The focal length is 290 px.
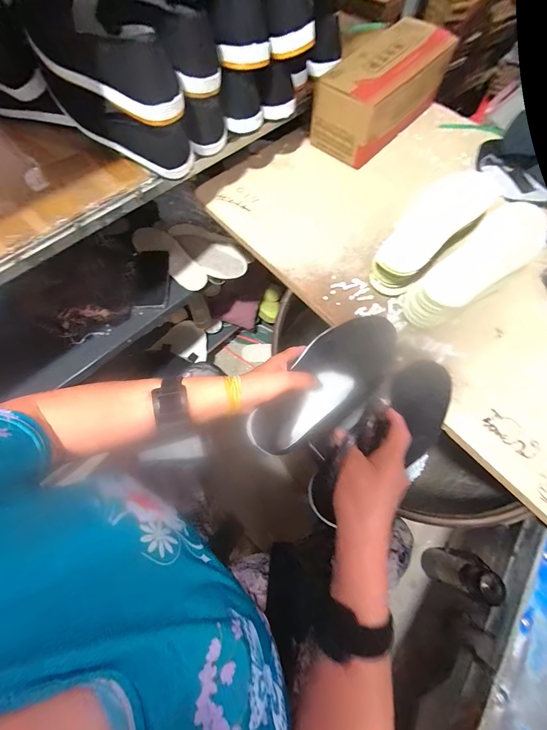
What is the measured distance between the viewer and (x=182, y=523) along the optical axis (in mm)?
276

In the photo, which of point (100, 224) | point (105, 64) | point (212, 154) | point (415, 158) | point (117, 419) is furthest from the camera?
point (415, 158)

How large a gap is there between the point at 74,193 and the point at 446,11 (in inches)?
37.08

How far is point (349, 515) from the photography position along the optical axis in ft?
0.838

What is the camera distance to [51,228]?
0.437 metres

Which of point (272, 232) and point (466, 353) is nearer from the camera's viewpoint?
point (466, 353)

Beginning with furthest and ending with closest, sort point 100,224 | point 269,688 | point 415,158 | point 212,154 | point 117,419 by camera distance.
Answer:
point 415,158 > point 212,154 > point 100,224 > point 117,419 > point 269,688

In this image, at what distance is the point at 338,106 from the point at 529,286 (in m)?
0.466

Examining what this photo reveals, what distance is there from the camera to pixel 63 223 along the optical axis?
0.442 meters

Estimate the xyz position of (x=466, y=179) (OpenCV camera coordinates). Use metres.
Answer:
(0.332, -0.319, 0.506)

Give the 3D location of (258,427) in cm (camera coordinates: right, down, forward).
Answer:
(-3.4, 14.1, 66.6)

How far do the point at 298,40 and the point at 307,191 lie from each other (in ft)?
0.703

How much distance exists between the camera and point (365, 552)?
0.240m

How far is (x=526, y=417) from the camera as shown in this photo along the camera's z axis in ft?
1.358

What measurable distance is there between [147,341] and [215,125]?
2.383 feet

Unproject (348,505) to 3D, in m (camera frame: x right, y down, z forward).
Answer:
(0.066, 0.123, 0.259)

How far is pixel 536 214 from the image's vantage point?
47.7 cm

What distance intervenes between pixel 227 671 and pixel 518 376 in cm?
49.5

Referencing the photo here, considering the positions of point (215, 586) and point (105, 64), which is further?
point (105, 64)

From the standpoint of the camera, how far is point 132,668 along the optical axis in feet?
0.547

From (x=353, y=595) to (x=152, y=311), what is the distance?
68.9 cm

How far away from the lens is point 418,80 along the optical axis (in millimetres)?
554

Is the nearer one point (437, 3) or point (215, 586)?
point (215, 586)
